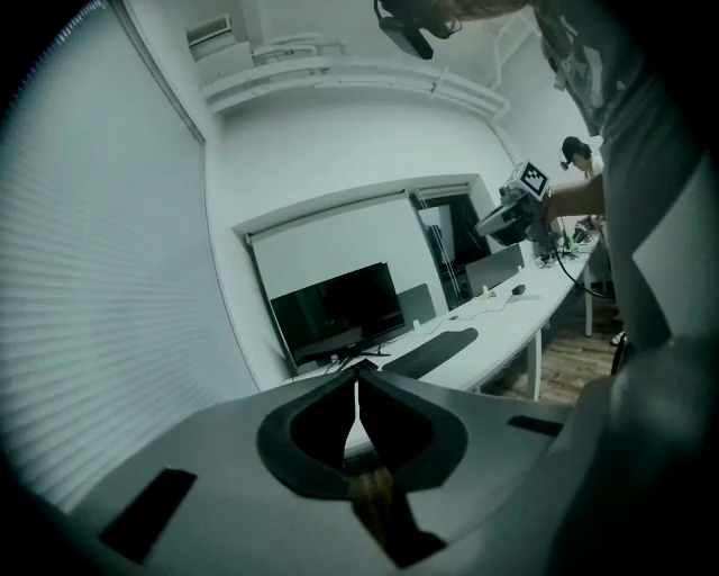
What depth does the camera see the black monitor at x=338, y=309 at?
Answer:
33.0 inches.
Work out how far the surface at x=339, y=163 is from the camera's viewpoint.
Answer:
42.4 inches.
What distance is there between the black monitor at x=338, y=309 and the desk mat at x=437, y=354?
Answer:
19.8 inches.
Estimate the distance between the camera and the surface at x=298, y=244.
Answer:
44.7 inches.
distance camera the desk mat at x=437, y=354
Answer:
25.7 inches.
